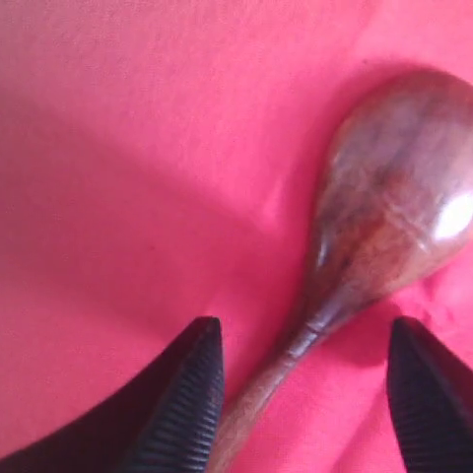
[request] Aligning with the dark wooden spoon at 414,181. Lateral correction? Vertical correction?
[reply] 0.9 in to the right, then 1.7 in up
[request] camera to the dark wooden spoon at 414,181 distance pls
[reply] 4.1 in
